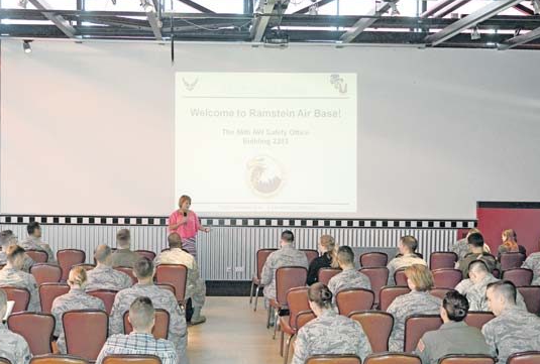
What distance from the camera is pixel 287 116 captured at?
1405 centimetres

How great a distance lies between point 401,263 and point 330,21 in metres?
4.45

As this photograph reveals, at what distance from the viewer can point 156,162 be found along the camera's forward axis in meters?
13.9

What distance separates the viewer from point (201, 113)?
45.7 feet

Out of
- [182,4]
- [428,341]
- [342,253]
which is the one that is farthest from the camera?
[182,4]

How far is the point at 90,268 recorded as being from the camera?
9.42 meters

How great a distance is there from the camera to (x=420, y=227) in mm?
14222

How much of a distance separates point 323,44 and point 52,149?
5.38 metres

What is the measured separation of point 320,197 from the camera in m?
14.1

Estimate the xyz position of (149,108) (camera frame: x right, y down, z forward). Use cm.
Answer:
(-224, -137, 1390)

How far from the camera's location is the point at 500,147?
14.4 metres

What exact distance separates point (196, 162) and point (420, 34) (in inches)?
186

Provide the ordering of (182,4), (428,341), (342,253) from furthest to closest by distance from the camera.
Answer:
1. (182,4)
2. (342,253)
3. (428,341)

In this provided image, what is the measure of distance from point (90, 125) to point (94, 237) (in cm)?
209

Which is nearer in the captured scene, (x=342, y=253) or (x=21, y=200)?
(x=342, y=253)

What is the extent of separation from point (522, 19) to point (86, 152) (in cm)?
800

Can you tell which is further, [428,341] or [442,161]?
[442,161]

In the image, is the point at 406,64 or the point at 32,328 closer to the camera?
the point at 32,328

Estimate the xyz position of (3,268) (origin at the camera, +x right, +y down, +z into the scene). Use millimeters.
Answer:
(-3057, 996, 8553)

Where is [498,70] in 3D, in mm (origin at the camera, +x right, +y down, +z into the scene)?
(4350, -2137, 14316)

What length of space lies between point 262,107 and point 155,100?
2002 mm

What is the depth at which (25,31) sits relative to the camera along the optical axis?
13074 mm

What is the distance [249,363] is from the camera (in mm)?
8862
